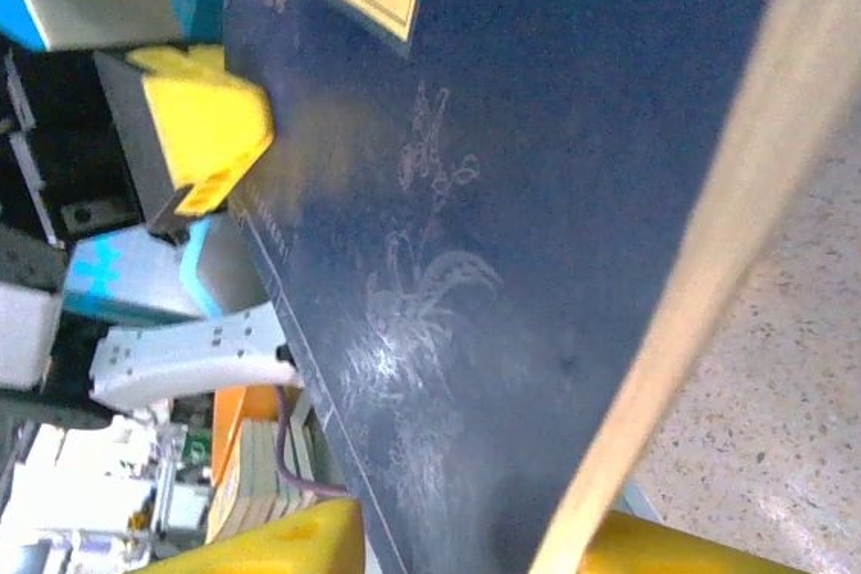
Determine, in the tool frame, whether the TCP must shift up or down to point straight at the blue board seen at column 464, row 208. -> up
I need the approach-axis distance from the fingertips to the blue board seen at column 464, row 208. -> 1.5 cm
